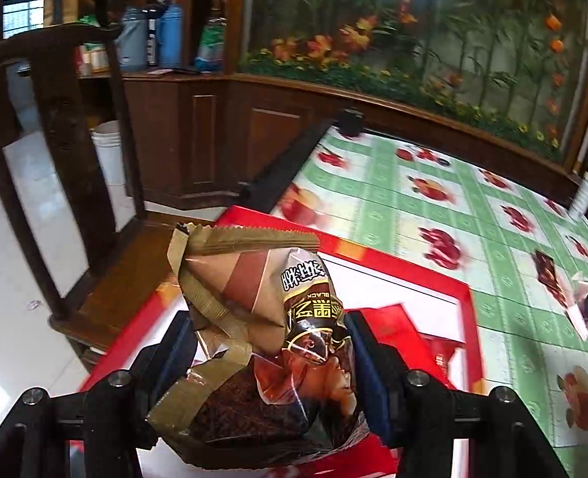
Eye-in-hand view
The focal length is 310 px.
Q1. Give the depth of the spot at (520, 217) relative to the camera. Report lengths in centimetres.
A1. About 50.4 cm

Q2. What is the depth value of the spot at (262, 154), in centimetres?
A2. About 149.8 cm

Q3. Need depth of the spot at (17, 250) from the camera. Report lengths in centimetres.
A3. About 114.1 cm

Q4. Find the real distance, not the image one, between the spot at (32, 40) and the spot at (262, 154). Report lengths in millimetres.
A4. About 1243 mm

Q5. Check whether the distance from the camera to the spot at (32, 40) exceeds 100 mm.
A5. Yes

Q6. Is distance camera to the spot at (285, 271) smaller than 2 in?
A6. No

